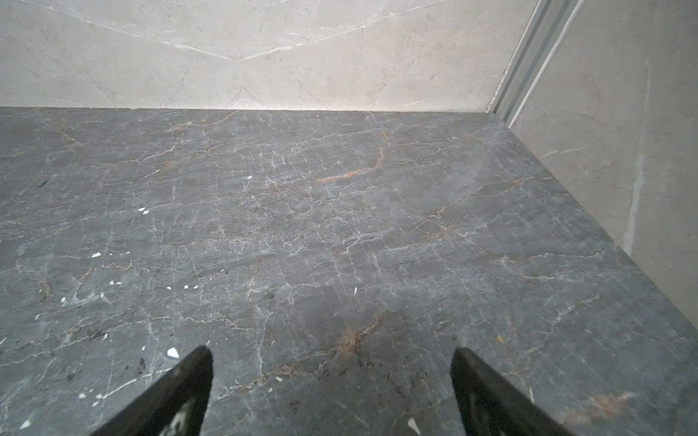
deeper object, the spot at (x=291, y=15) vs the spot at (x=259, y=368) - The spot at (x=291, y=15)
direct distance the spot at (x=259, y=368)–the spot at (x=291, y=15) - 39.8 cm
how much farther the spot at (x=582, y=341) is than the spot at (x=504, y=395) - 11.3 cm
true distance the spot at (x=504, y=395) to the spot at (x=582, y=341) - 18.1 cm
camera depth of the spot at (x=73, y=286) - 19.6 cm
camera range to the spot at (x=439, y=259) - 22.1 cm
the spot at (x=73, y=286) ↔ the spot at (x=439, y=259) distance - 30.6 cm
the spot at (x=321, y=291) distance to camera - 19.9 cm
